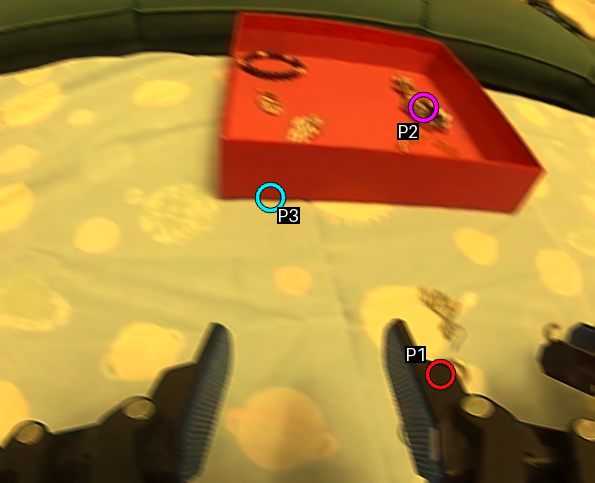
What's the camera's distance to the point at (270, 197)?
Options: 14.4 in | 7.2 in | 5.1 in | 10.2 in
10.2 in

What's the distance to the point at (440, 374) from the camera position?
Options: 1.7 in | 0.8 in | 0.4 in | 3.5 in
3.5 in

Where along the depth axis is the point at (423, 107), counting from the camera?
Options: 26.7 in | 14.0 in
14.0 in

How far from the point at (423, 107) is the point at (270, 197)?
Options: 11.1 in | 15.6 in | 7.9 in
7.9 in

